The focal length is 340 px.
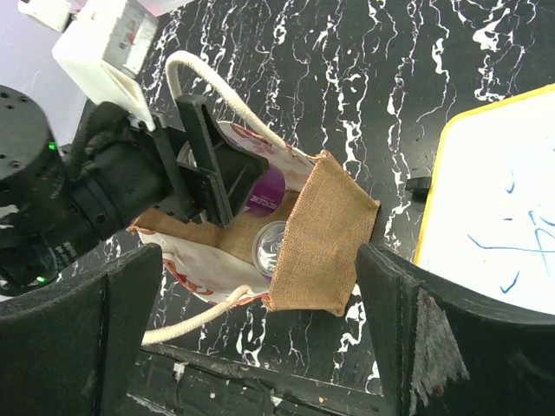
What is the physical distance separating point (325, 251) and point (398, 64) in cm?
28.5

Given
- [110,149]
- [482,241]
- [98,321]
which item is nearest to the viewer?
[98,321]

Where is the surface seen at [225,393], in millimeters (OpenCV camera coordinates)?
(-68, 233, 431)

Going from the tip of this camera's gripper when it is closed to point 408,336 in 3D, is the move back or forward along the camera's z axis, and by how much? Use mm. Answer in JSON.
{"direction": "back", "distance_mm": 53}

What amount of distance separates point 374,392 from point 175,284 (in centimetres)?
31.9

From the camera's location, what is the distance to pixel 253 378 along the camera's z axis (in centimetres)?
41.9

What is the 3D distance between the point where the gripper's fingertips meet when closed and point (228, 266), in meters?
0.29

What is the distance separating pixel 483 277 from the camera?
27.3 centimetres

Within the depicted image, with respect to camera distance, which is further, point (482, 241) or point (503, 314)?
point (482, 241)

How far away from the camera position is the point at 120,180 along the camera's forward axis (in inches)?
8.46

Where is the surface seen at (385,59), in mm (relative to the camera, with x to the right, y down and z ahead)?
(145, -206, 458)

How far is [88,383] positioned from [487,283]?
0.28 m

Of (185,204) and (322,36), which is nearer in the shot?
(185,204)

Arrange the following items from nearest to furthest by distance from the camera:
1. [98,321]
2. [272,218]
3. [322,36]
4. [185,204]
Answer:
[98,321] → [185,204] → [272,218] → [322,36]

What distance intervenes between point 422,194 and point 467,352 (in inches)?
13.42

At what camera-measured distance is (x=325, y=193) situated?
30.2cm

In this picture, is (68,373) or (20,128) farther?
(20,128)

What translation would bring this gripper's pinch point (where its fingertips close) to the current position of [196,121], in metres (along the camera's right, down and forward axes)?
(-0.044, -0.073, 0.066)

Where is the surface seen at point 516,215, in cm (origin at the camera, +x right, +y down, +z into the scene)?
(18.8, 0.3, 26.6)

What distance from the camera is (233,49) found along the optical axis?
623 millimetres

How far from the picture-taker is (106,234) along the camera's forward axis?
218 millimetres

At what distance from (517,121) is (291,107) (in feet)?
0.98

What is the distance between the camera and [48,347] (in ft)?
0.24

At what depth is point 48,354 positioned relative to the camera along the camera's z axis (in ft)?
0.24

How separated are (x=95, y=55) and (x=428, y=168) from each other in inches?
13.41

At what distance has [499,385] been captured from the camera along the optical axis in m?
0.06

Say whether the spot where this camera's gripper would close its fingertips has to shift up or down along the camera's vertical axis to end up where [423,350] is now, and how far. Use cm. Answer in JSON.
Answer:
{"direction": "down", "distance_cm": 1.9}
